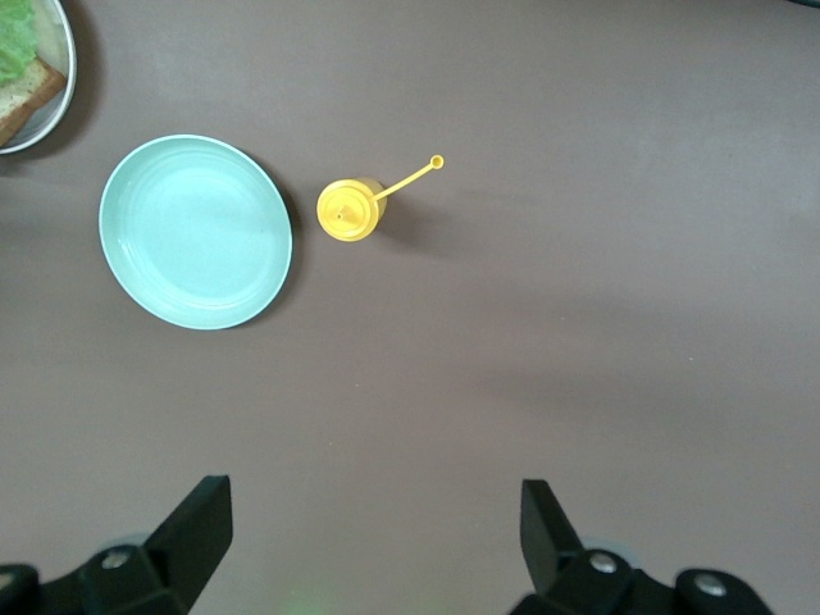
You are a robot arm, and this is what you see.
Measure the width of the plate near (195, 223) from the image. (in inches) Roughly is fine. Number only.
8
